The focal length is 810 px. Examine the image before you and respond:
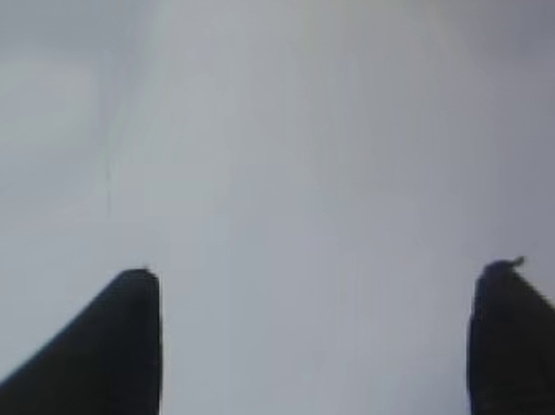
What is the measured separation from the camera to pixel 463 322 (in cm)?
31.5

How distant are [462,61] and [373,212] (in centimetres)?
6.6

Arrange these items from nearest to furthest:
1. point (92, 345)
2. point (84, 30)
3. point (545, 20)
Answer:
1. point (92, 345)
2. point (84, 30)
3. point (545, 20)

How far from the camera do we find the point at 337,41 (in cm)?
29.0

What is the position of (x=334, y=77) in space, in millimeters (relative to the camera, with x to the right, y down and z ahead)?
(21, -47, 292)

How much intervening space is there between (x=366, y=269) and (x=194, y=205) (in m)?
0.069

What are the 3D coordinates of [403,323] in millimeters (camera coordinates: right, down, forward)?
(47, 44, 311)

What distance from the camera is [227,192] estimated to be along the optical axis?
293 millimetres

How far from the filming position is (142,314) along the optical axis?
106 mm

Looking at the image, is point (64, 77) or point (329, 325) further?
point (329, 325)

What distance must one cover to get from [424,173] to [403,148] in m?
0.013

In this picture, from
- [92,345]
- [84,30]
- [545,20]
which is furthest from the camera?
[545,20]

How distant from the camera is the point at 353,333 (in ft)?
1.013

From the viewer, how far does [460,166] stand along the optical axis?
30.4 centimetres

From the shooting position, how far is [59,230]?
0.942 ft

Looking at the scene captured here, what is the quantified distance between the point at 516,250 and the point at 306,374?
93 millimetres

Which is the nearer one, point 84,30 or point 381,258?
point 84,30

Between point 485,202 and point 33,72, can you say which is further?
point 485,202

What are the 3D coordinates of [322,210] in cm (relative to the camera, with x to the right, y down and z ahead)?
(1.7, 0.1, 29.9)

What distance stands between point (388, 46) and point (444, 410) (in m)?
0.141

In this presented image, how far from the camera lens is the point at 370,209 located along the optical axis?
11.88 inches

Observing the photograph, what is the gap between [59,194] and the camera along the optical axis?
0.285 meters
